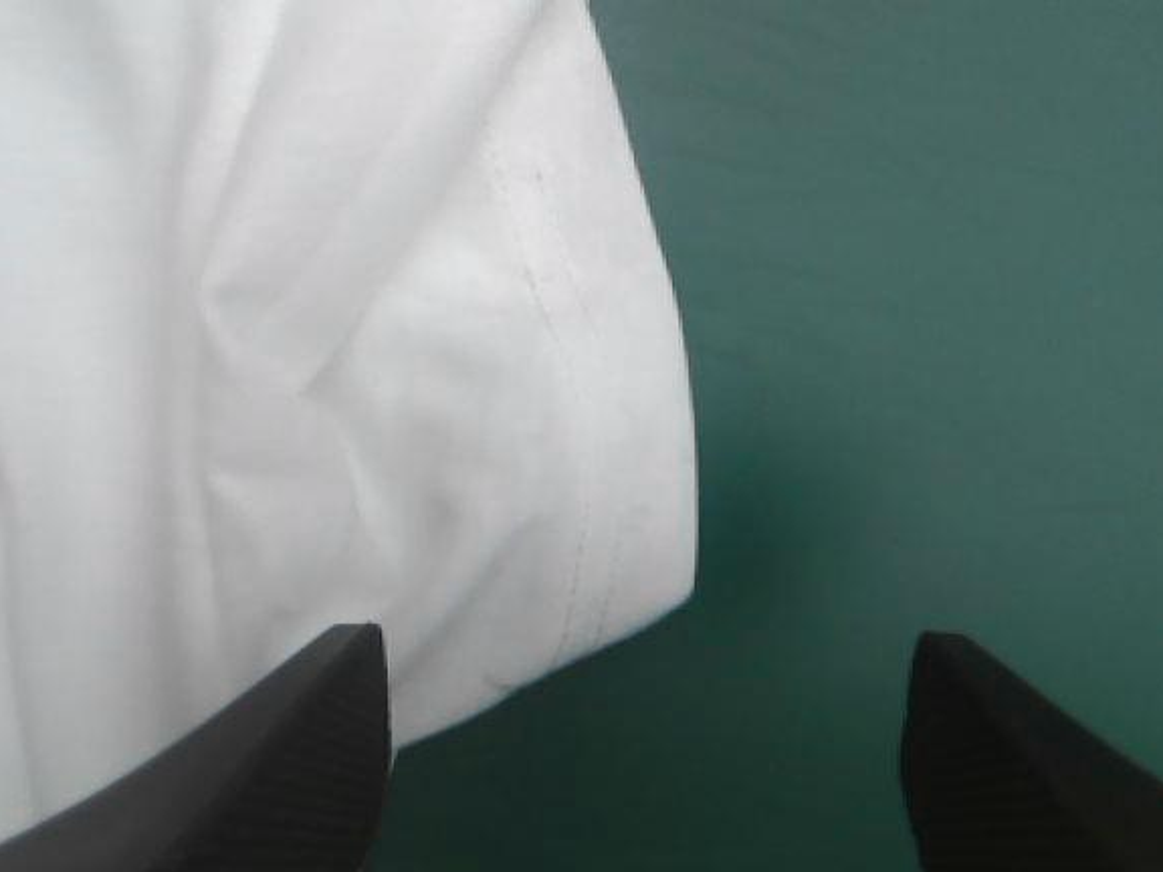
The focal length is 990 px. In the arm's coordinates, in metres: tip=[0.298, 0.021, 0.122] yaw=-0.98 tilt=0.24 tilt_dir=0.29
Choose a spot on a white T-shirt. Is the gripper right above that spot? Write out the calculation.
White T-shirt: at (342, 358)
Spot straight below the gripper: (627, 598)
Offset right in the image ≈ -0.045 m
Offset up in the image ≈ 0.039 m
Image right, in the arm's axes = (cos(yaw), sin(yaw)) = (cos(-0.98), sin(-0.98)) = (0.557, -0.830)
Image up, in the arm's axes = (-sin(yaw), cos(yaw)) = (0.830, 0.557)
Move = offset right × image right + offset up × image up = -0.045 × (0.557, -0.830) + 0.039 × (0.830, 0.557) = (0.007, 0.059) m
Target = tip + move = (0.298, 0.021) + (0.007, 0.059) = (0.305, 0.080) m
Distance to move = √(0.007² + 0.059²) = 0.059 m
Lined up (within 0.02 m)? 0.059 ≥ 0.02, so no
